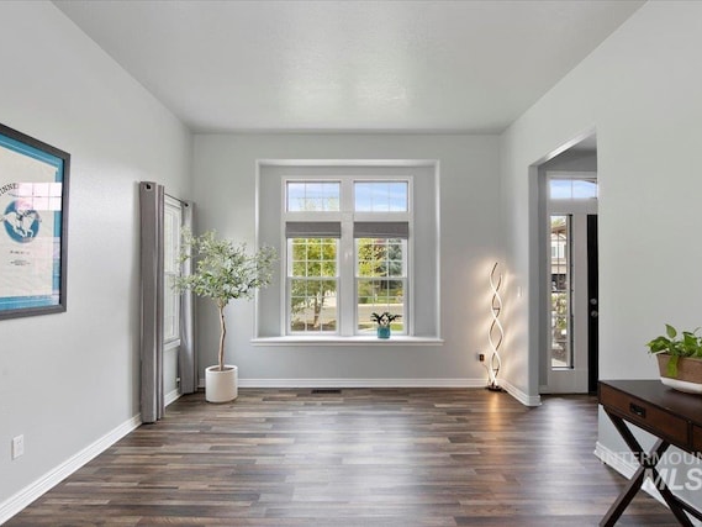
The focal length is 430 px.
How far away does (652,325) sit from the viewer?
2.68 metres

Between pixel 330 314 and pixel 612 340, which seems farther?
pixel 330 314

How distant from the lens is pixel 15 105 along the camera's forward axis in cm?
251

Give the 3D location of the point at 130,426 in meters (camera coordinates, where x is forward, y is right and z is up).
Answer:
(3.79, -1.91, -1.41)

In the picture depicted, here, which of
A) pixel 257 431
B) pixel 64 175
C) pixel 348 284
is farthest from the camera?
pixel 348 284

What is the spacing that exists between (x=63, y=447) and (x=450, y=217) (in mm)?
4330

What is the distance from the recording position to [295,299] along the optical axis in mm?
5637

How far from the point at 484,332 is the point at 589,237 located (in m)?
1.65

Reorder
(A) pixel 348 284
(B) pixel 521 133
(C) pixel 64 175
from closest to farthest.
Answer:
1. (C) pixel 64 175
2. (B) pixel 521 133
3. (A) pixel 348 284

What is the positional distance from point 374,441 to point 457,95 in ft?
10.5

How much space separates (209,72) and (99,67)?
81 cm

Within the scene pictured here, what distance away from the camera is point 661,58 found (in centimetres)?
259

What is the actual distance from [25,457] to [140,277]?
1.73 meters

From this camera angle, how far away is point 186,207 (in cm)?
492

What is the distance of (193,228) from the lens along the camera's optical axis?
5089mm

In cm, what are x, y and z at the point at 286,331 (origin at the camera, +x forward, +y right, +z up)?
(558, -82, -87)

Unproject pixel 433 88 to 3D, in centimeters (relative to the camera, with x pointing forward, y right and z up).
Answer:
(395, 75, 160)

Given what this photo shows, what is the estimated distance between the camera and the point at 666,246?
254cm

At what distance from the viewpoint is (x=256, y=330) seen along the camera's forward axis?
17.2 feet

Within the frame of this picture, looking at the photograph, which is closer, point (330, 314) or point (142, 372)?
point (142, 372)

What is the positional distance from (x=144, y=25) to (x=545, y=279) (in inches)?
182

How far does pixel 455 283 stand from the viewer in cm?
527

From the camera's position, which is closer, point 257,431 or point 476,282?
point 257,431
